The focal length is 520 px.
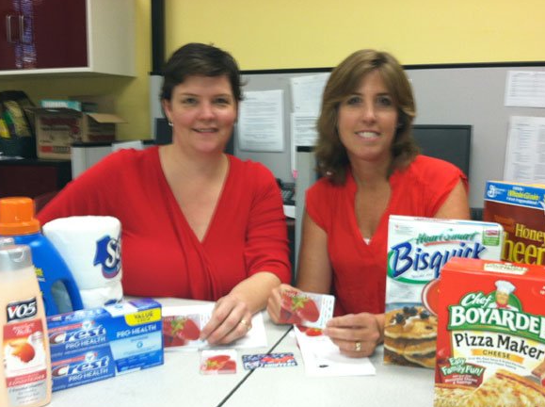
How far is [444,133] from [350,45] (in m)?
0.90

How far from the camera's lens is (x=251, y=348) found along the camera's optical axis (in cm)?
106

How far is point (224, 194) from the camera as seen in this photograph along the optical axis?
60.3 inches

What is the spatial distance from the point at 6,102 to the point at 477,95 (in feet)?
9.45

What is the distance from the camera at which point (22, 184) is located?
321 cm

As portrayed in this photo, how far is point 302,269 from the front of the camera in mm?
1541

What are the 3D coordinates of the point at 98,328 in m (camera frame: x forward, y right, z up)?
(0.91, -0.31, -0.22)

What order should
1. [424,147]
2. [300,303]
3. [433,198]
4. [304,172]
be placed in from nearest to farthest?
[300,303] < [433,198] < [304,172] < [424,147]

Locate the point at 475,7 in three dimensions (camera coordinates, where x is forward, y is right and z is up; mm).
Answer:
(2610, 1018, 981)

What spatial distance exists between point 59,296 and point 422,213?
0.95 metres

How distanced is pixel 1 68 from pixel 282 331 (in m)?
2.89

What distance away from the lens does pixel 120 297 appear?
41.0 inches

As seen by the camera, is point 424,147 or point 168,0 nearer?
point 424,147

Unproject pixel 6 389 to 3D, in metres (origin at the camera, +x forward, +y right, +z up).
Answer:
(0.79, -0.41, -0.28)

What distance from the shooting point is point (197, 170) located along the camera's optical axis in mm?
1577

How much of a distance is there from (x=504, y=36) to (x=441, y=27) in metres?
0.31

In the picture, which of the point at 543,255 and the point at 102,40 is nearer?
the point at 543,255

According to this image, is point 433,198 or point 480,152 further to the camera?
point 480,152

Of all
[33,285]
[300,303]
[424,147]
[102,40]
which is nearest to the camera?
[33,285]

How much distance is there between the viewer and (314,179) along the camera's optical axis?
176 centimetres

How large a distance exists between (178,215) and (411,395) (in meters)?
0.84

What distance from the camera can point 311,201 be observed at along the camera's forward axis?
1575 millimetres

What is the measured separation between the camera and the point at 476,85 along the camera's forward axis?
2324mm
